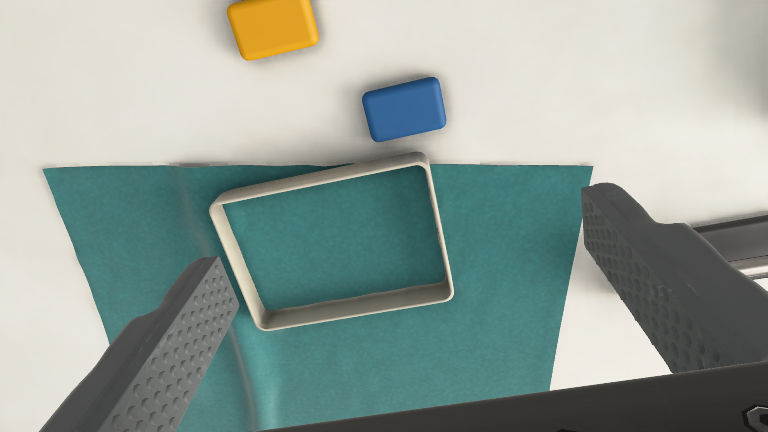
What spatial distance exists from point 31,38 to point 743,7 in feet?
1.70

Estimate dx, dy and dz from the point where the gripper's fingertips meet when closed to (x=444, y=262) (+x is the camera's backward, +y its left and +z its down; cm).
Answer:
(-28.0, -4.9, 3.0)

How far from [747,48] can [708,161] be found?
8.6cm

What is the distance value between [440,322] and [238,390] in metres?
0.23

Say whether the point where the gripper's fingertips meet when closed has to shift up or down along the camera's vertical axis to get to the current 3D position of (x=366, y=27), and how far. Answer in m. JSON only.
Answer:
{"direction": "up", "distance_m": 0.148}

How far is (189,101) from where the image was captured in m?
0.39

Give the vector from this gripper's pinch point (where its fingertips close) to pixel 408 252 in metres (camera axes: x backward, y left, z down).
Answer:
(-0.278, -0.017, 0.021)

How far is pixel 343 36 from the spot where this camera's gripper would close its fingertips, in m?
0.26

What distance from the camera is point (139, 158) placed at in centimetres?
40.8

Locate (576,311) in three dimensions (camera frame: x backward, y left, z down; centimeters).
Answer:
(-45.6, -17.9, 8.9)

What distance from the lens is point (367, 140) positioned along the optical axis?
39.4 centimetres

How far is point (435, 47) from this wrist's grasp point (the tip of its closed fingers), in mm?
252

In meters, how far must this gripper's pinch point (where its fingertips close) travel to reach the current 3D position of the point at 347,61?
0.25

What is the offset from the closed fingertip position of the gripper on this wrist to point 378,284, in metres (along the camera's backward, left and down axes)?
(-0.294, 0.009, 0.052)

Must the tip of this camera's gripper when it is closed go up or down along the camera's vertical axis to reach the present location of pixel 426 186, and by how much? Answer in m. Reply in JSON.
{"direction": "up", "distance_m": 0.035}

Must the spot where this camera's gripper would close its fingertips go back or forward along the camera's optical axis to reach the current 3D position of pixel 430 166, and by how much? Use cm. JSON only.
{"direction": "forward", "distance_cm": 24.5}

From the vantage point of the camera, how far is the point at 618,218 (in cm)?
12.1

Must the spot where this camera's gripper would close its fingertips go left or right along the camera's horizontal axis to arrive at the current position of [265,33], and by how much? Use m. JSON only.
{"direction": "left", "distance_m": 0.089}

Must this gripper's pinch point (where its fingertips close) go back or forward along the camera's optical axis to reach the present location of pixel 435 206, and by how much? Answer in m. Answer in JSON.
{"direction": "forward", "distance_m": 0.231}

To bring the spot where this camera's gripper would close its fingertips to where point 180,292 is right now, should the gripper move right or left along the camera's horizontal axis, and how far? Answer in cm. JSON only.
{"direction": "left", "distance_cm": 6.1}
